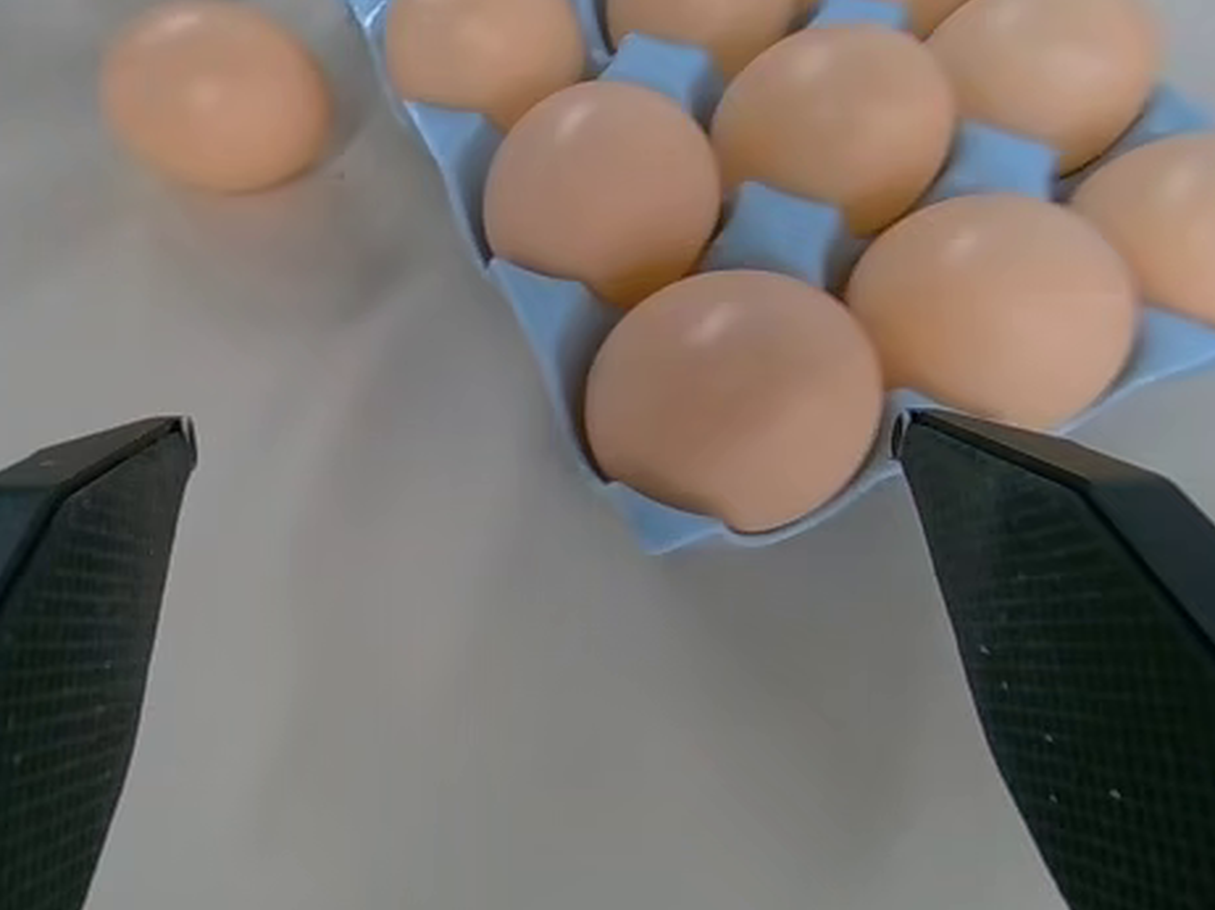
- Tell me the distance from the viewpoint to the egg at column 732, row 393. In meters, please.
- It's roughly 0.150 m from the lens.
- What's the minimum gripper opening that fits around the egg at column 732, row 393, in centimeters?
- I'd estimate 4.3 cm.
